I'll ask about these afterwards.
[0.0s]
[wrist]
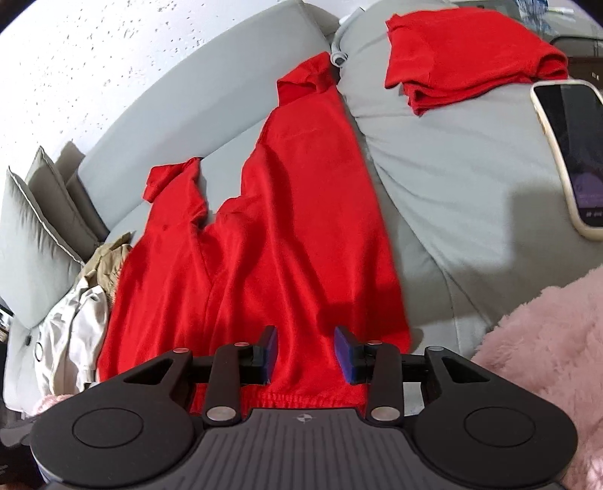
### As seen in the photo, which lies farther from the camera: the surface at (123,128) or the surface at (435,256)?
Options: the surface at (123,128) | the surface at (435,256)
the surface at (123,128)

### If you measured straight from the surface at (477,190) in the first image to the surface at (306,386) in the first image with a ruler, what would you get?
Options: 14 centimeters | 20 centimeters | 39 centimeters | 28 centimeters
20 centimeters

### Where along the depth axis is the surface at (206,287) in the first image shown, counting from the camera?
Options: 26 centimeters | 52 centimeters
26 centimeters

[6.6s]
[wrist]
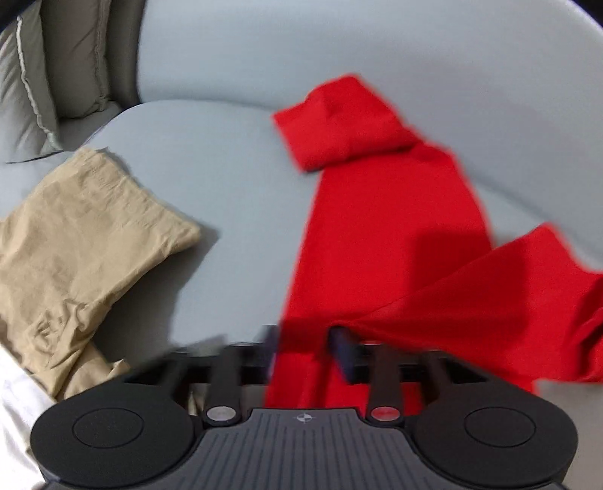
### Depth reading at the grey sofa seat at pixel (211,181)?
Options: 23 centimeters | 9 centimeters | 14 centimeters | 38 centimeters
23 centimeters

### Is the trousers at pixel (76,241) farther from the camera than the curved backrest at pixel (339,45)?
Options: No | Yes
No

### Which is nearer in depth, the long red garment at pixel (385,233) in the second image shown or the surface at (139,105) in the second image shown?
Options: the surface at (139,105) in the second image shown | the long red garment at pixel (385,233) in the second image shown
the long red garment at pixel (385,233) in the second image shown

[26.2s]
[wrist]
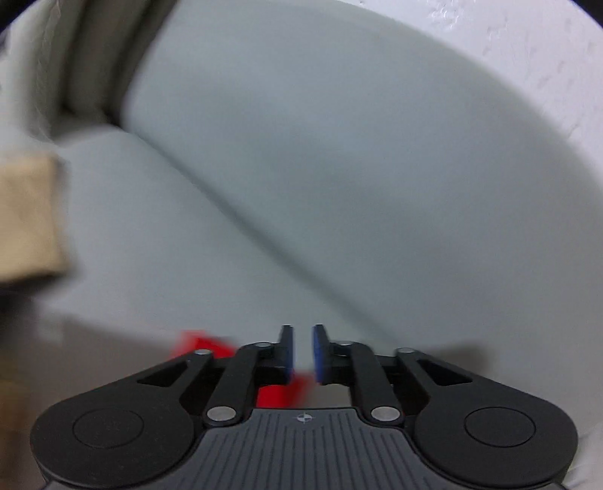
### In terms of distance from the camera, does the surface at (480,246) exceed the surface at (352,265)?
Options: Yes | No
No

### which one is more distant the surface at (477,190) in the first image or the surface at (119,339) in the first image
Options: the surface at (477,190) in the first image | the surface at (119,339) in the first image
the surface at (119,339) in the first image

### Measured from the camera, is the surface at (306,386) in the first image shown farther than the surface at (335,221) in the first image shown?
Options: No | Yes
No

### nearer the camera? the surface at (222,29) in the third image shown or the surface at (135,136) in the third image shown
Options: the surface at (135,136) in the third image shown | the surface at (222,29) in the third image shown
the surface at (222,29) in the third image shown

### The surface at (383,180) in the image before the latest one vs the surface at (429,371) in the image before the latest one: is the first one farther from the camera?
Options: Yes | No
Yes

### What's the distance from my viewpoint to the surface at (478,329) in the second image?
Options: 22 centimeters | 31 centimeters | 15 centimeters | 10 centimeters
15 centimeters

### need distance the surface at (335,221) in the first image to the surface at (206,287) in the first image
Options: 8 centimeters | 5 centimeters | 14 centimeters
14 centimeters

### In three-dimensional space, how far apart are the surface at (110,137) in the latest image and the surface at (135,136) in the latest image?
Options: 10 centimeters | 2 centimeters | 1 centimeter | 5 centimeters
5 centimeters

